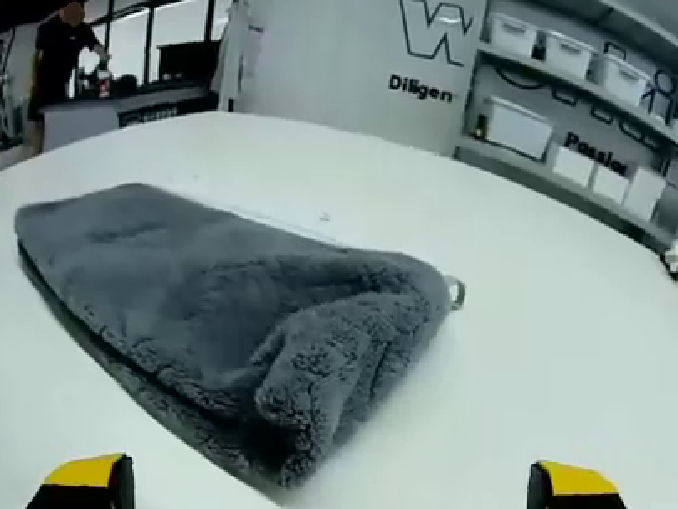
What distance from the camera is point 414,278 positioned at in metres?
0.20

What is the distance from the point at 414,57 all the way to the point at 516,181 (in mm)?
1124

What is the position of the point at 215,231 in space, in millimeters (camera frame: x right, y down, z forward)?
(-93, -19, 258)

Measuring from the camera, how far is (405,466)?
15.0 centimetres

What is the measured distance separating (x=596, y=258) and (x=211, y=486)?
24.21 inches

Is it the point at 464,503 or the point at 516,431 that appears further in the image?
the point at 516,431

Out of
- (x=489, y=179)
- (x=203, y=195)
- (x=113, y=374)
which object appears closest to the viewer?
(x=113, y=374)

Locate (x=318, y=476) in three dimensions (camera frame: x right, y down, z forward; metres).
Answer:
(-0.008, 0.101, 0.140)

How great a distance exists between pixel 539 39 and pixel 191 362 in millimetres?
2321

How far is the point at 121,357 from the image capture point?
0.540 ft

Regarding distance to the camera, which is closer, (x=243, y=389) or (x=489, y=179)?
(x=243, y=389)

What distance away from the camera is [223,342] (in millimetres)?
163

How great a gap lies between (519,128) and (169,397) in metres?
2.20

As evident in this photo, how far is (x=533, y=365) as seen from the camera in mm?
231

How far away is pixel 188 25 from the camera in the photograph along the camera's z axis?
125.18 inches

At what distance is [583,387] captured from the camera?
21.6cm

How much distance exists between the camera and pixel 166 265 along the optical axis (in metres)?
0.20

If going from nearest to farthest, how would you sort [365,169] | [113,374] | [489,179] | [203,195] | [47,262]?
[113,374]
[47,262]
[203,195]
[365,169]
[489,179]

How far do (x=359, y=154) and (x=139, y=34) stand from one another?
462.8 centimetres

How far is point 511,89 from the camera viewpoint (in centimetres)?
205.5

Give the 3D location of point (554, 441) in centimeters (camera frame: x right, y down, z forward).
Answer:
(13.9, 11.1, 17.0)

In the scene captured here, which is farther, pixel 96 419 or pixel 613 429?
pixel 613 429

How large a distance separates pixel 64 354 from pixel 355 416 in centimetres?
18.4
